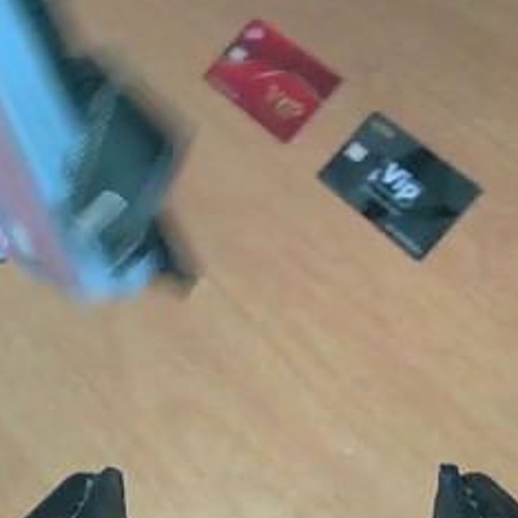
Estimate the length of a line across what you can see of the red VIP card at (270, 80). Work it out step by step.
True size ~ 5.2 cm
Edge pixels: (246, 110), (297, 47)
Size in the image = sqrt((297 - 246)**2 + (110 - 47)**2) = 81 px
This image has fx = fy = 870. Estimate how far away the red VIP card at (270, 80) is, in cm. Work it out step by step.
Distance from the camera = focal length * true size / size in the image = 870 * 5.2 / 81 = 55.9 cm
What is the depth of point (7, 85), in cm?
18.2
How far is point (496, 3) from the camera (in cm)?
51.0
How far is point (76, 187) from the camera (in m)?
0.187
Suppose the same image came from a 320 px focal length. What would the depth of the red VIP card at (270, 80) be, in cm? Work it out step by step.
Distance from the camera = focal length * true size / size in the image = 320 * 5.2 / 81 = 20.5 cm
